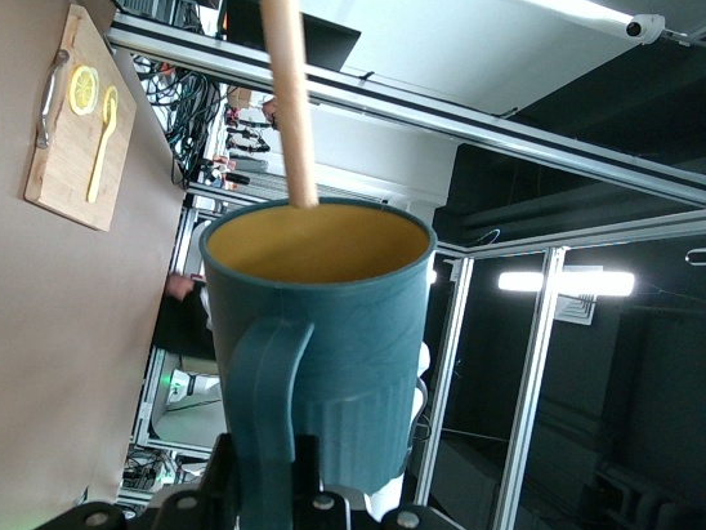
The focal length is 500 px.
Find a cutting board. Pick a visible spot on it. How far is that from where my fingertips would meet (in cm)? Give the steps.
Where the fingertips would meet: at (266, 461), depth ≈ 16.4 cm
Cutting board: at (63, 165), depth ≈ 62.1 cm
Ahead = object depth − fingertip depth = 62.1 − 16.4 = 45.7 cm
Right of the fingertips ≈ -28.2 cm
Down from the fingertips ≈ -19.6 cm
Straight-line distance = √(ahead² + right² + down²) = √(45.7² + (-28.2)² + (-19.6)²) = 57.2 cm
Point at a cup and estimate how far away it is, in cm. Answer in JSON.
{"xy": [326, 332], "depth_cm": 13.8}
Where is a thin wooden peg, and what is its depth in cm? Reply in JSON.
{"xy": [287, 87], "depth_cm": 14.1}
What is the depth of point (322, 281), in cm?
21.5
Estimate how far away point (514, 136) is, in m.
0.80
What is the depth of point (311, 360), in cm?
14.2
